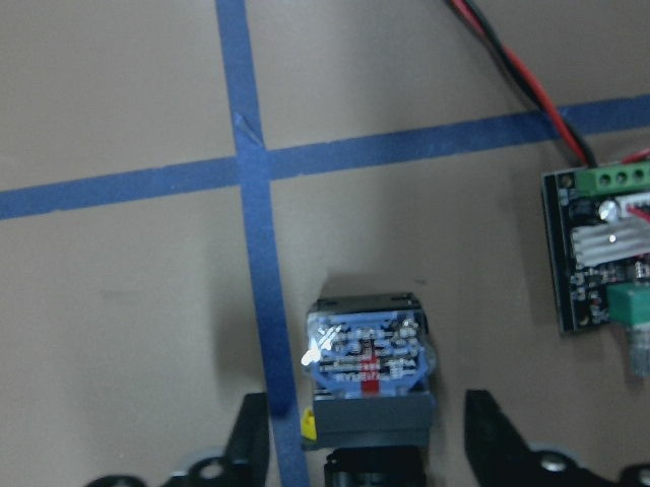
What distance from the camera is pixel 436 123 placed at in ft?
0.502

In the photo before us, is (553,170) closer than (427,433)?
No

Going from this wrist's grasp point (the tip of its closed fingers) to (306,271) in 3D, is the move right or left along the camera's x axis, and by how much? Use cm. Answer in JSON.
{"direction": "left", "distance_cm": 2.0}

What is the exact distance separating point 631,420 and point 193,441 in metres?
0.148

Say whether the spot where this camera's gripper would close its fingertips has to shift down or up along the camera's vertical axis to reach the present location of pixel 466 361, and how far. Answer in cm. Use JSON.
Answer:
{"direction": "up", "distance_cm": 1.9}

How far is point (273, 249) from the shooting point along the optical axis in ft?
0.524

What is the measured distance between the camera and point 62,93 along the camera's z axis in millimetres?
162

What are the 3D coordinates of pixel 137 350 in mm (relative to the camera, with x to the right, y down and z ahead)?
(-67, 37, 166)

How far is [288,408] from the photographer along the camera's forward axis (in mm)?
163

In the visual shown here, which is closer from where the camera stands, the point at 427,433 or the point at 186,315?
the point at 427,433

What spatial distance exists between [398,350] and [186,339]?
0.077m

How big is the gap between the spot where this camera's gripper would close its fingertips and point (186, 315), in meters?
0.070

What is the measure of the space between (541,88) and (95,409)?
0.186m

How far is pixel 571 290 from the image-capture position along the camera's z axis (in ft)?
0.482

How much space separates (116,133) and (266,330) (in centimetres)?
8.5

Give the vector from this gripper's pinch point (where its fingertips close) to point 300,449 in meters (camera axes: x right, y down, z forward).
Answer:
(-0.022, 0.014, 0.003)

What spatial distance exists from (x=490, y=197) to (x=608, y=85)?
0.050m

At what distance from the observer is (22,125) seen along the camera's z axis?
16.4cm

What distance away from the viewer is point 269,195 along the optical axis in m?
0.159

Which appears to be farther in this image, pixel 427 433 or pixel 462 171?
pixel 462 171

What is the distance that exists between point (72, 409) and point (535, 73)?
19.6cm

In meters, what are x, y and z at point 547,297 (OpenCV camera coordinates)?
(0.072, 0.017, 0.154)

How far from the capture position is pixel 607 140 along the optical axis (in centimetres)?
14.9

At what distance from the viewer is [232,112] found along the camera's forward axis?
0.518 feet

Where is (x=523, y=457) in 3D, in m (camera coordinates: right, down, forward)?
(0.045, 0.049, 0.108)
